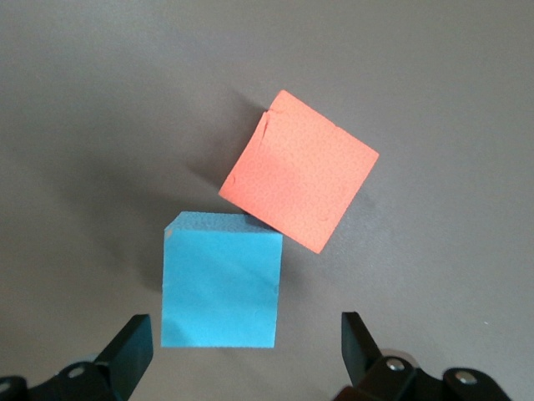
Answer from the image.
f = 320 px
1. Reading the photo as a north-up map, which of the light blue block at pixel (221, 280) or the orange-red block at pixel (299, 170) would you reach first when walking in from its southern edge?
the light blue block
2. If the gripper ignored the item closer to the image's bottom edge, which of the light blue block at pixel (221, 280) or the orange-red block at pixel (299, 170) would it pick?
the orange-red block
